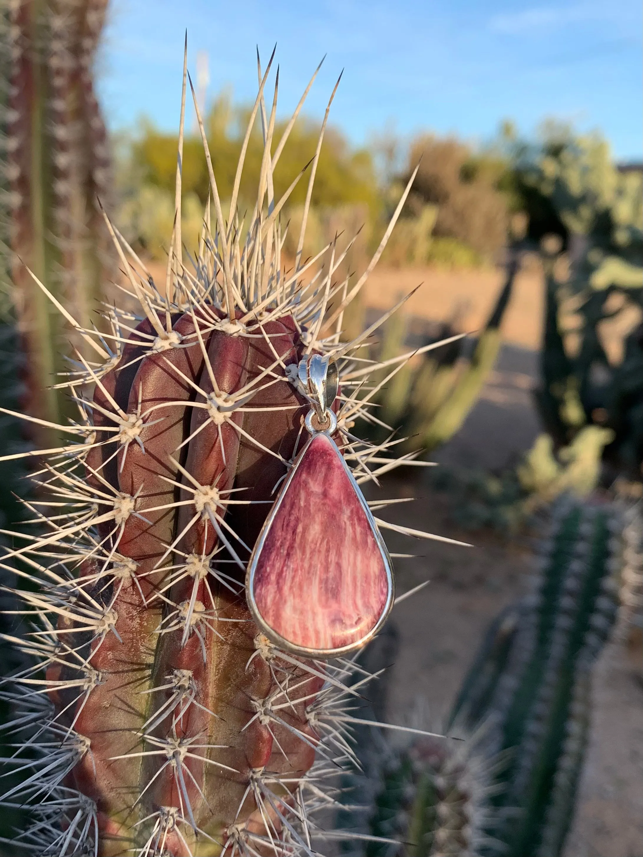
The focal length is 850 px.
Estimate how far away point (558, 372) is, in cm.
418.2
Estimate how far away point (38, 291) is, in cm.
172.6
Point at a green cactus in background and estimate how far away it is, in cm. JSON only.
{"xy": [439, 376], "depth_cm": 411.9}
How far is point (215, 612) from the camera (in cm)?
114.7
